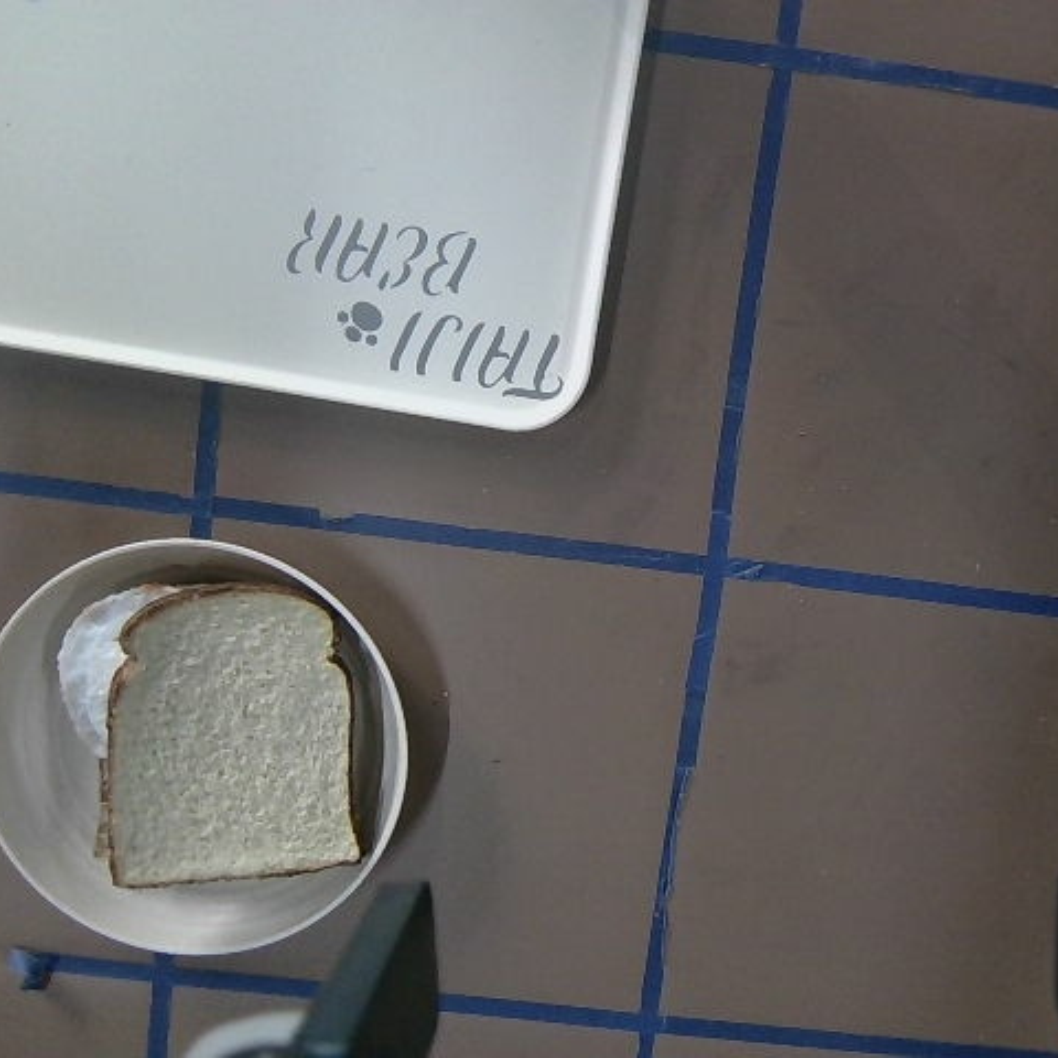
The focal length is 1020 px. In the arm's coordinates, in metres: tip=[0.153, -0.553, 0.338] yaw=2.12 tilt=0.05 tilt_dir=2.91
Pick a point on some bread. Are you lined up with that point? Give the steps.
Bread: at (230, 688)
Spot straight below the gripper: (668, 608)
Gap right in the image ~ -0.199 m
Gap up in the image ~ -0.028 m
Image right, in the arm's axes = (cos(yaw), sin(yaw)) = (cos(2.12), sin(2.12)) = (-0.522, 0.853)
Image up, in the arm's axes = (-sin(yaw), cos(yaw)) = (-0.853, -0.522)
Move = gap right * image right + gap up * image up = -0.199 * (-0.522, 0.853) + (-0.028) * (-0.853, -0.522) = (0.128, -0.155) m
Goal = tip + move = (0.153, -0.553) + (0.128, -0.155) = (0.281, -0.708) m
Distance to move = sqrt(0.128**2 + (-0.155)**2) = 0.201 m
Lined up (within 0.02 m)? 0.201 >= 0.02, so no
